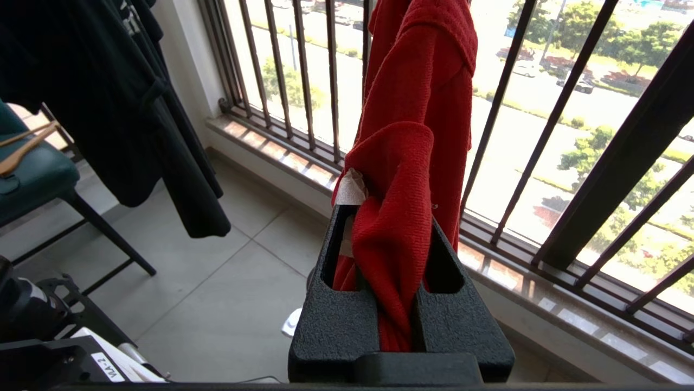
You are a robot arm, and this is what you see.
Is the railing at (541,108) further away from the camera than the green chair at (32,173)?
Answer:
no
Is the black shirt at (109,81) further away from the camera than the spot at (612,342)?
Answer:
no
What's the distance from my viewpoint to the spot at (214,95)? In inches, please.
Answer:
63.5 in
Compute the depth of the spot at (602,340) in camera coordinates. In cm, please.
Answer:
92.1 cm
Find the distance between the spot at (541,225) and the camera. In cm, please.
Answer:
102.0 cm
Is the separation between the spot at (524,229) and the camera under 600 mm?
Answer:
no
